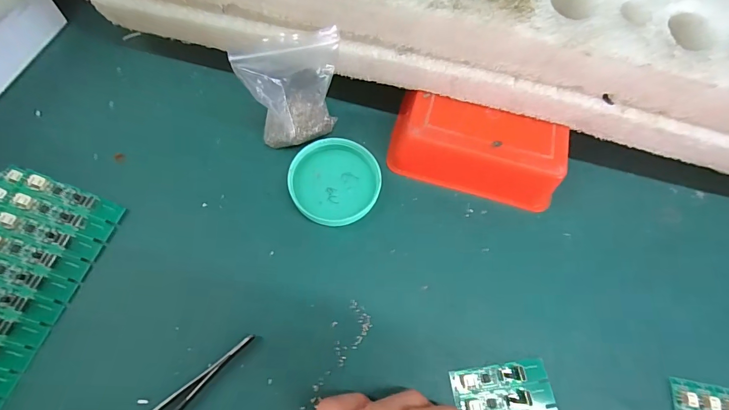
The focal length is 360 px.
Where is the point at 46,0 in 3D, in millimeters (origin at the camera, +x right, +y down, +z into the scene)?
(-257, -165, 294)

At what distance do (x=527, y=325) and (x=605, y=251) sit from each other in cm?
8.6

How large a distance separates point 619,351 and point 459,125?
188mm

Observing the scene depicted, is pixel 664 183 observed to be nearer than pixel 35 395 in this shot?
No

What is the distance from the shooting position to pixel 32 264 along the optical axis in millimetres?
228

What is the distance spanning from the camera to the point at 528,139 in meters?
0.256

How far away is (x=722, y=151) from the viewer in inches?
9.57

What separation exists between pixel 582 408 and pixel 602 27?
0.757 ft

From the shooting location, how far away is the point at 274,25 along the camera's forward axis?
0.823 ft

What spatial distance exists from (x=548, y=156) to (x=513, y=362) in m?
0.139

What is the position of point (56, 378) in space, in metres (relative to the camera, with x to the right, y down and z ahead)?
(-0.195, 0.110, 0.231)

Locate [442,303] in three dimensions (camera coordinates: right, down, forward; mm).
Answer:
(53, 68, 249)

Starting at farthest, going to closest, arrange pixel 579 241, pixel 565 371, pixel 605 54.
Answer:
1. pixel 579 241
2. pixel 565 371
3. pixel 605 54

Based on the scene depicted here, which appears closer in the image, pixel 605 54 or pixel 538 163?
pixel 605 54

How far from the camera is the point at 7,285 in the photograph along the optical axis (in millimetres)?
222

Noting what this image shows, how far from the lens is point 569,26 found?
0.683 ft

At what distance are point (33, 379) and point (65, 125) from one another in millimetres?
181

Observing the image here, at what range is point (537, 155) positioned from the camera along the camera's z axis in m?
0.251

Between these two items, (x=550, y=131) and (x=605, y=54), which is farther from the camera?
(x=550, y=131)

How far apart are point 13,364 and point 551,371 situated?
32.8 centimetres

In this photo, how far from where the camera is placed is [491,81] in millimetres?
239

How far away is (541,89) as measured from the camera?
0.238 meters

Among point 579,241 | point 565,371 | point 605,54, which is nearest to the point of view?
point 605,54
